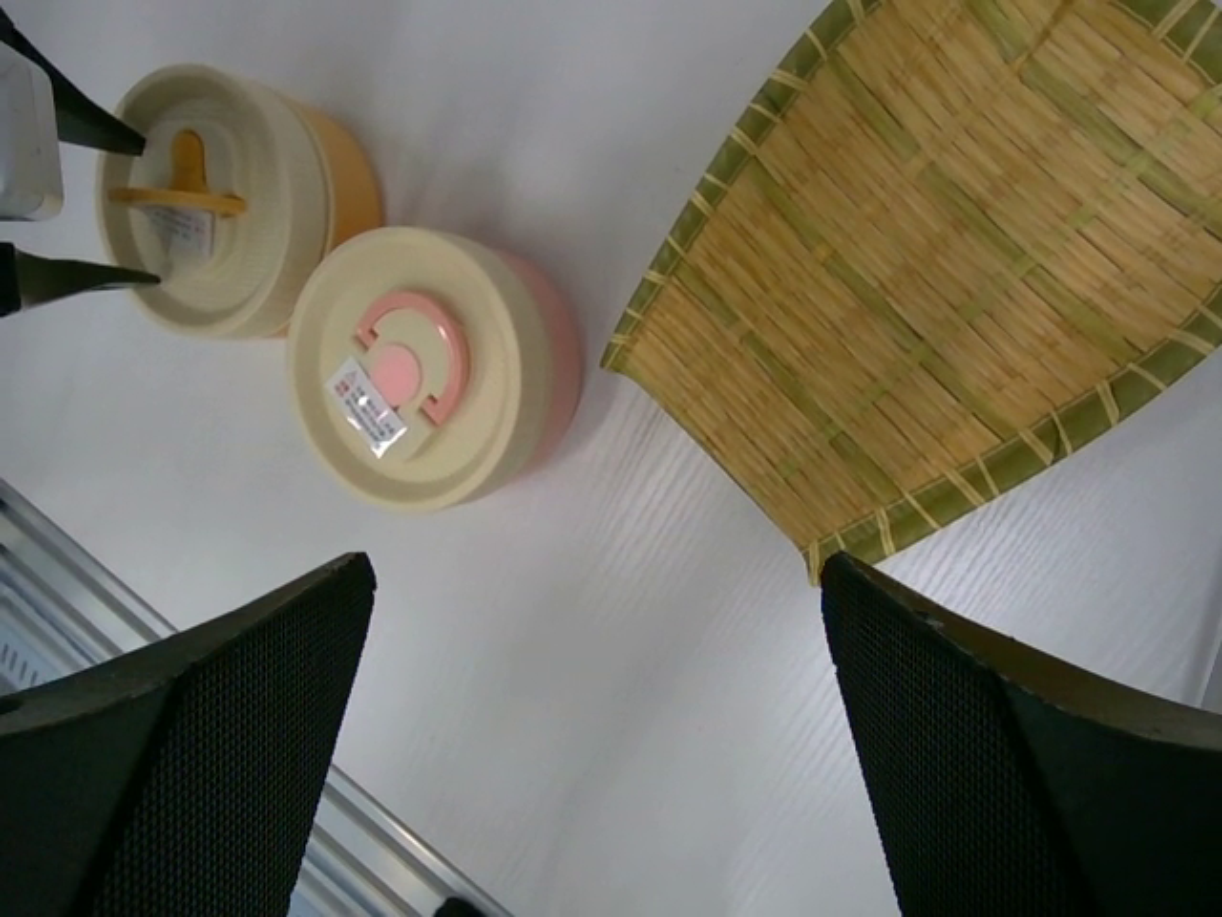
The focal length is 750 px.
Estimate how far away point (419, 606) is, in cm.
39.2
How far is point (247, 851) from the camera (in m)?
0.098
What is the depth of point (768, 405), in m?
0.293
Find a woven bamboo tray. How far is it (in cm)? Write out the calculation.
Position in the image: (940, 262)
Edge pixels: (785, 61), (1134, 409)
Apparent size = √((1134 - 785)² + (409 - 61)²) = 493 px
Physical size ≈ 16.6 cm
Distance = focal length × physical size / apparent size = 750 × 16.6 / 493 = 25.3 cm
